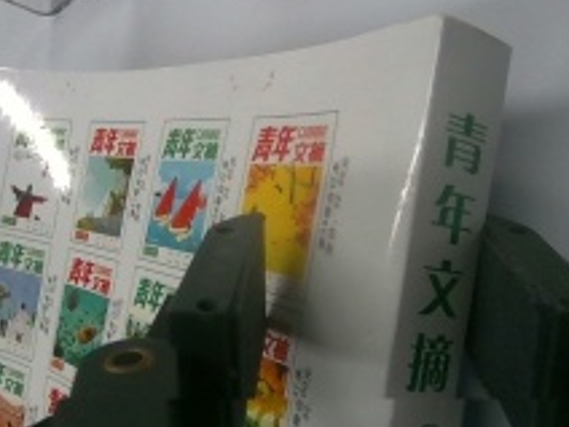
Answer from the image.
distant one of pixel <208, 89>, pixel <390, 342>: Pixel <208, 89>.
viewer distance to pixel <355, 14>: 0.151 m.
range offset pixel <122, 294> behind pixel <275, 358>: 0.048 m.
